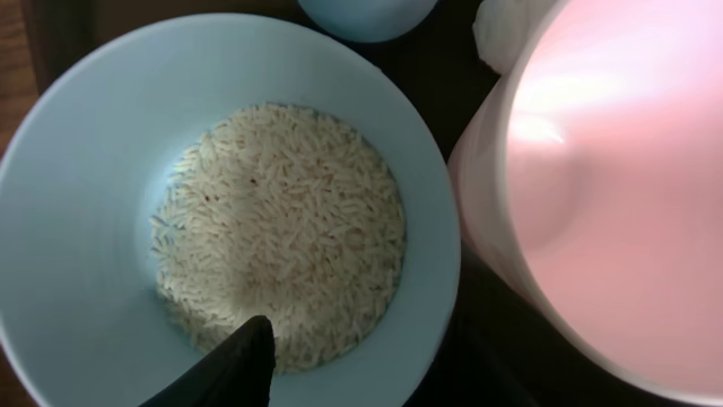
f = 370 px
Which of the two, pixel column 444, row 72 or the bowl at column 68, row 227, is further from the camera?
pixel column 444, row 72
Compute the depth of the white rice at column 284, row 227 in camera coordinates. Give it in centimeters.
12.9
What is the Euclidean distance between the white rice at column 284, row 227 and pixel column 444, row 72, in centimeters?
8.3
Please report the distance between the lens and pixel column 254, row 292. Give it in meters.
0.130
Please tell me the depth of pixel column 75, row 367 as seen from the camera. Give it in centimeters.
10.0
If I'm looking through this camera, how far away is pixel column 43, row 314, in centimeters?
9.9
